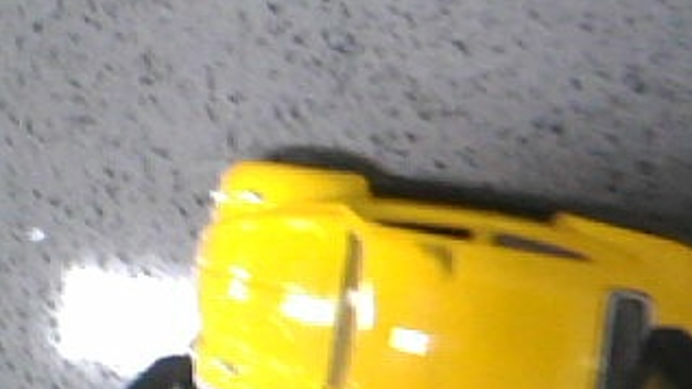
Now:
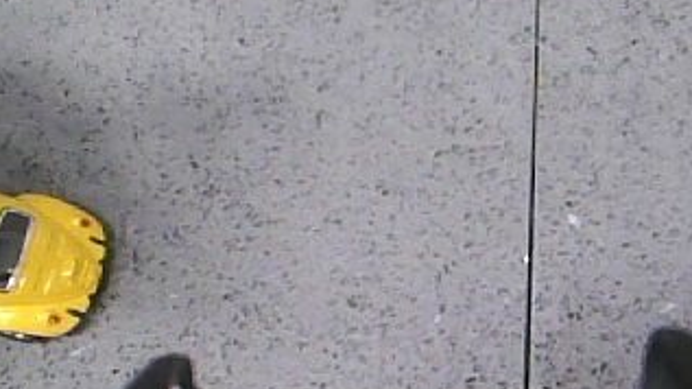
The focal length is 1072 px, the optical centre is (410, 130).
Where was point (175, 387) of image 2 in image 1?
on the gripper
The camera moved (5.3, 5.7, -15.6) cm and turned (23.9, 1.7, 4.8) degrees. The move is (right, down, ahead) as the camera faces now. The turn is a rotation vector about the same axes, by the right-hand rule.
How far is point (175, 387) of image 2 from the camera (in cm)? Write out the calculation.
Match in image 1: it moves with the camera, so can't triangulate
Depth by eye ≈ 10.2 cm
